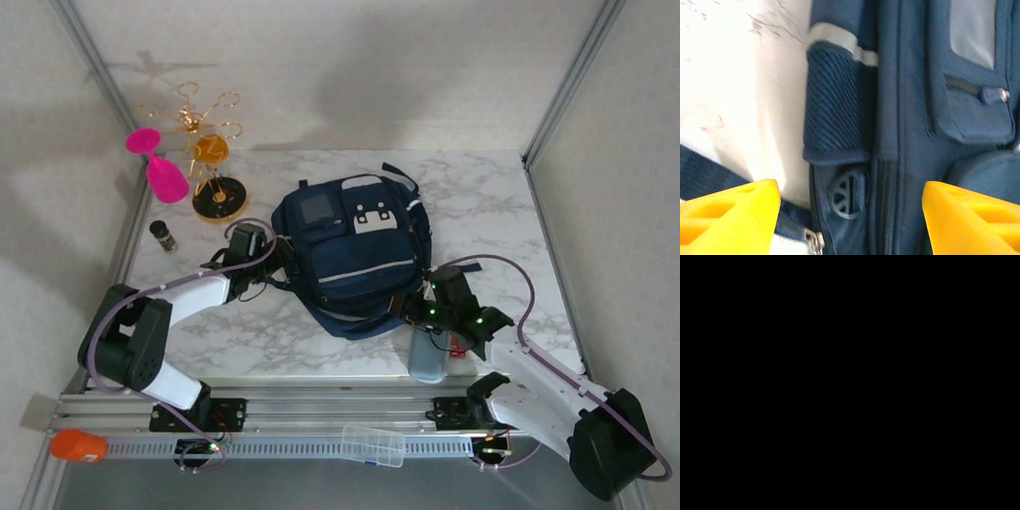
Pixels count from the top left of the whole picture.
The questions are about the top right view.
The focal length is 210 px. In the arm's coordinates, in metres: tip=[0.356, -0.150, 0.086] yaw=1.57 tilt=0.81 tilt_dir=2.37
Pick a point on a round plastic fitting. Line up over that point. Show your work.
Round plastic fitting: at (847, 194)
Going straight down, the gripper lands at: (814, 176)
Error right in the picture ≈ 0.020 m
Error up in the picture ≈ -0.012 m
Picture right, in the arm's axes = (cos(yaw), sin(yaw)) = (cos(1.57), sin(1.57)) = (0.001, 1.000)
Picture up, in the arm's axes = (-sin(yaw), cos(yaw)) = (-1.000, 0.001)
Move = error right * picture right + error up * picture up = 0.020 * (0.001, 1.000) + (-0.012) * (-1.000, 0.001) = (0.012, 0.020) m
New position = tip + move = (0.356, -0.150) + (0.012, 0.020) = (0.368, -0.130) m
Length of the move = sqrt(0.012^2 + 0.020^2) = 0.023 m
Lined up already (within 0.02 m)? 0.023 >= 0.02, so no
